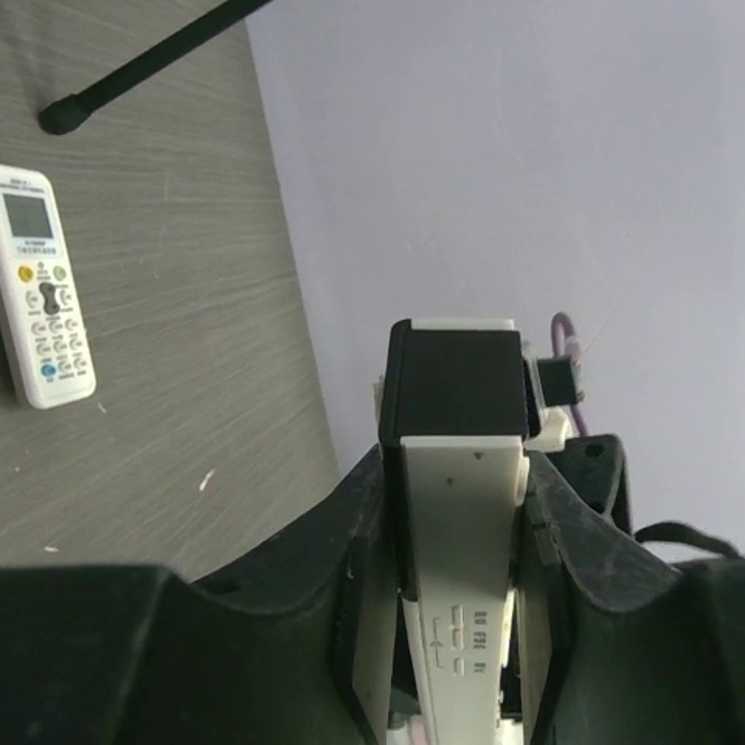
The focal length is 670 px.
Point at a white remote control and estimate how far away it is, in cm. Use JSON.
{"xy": [11, 194], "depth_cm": 35.6}
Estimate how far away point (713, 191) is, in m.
0.753
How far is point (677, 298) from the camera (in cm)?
78.5
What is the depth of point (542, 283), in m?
0.796
